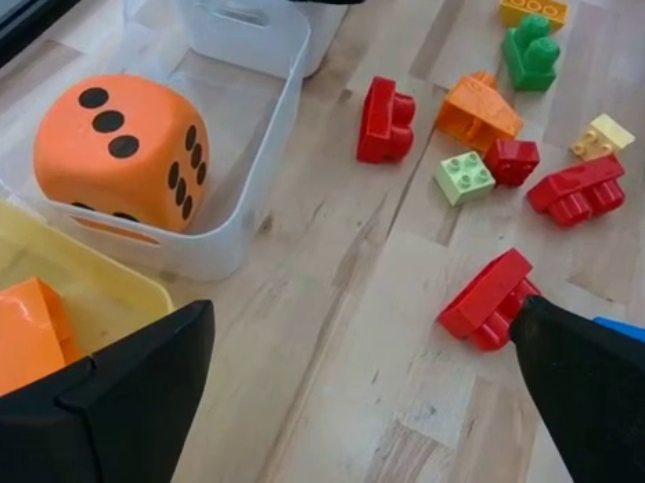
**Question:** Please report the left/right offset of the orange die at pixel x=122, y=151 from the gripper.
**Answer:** About 12 cm to the left.

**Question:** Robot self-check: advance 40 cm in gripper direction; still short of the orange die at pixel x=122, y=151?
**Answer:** nope

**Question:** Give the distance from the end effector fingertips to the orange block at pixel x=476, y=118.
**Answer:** roughly 29 cm

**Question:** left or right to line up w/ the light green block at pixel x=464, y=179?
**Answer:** Right, judging by the image.

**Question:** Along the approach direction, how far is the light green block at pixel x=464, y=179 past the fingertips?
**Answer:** About 23 cm along the axis.

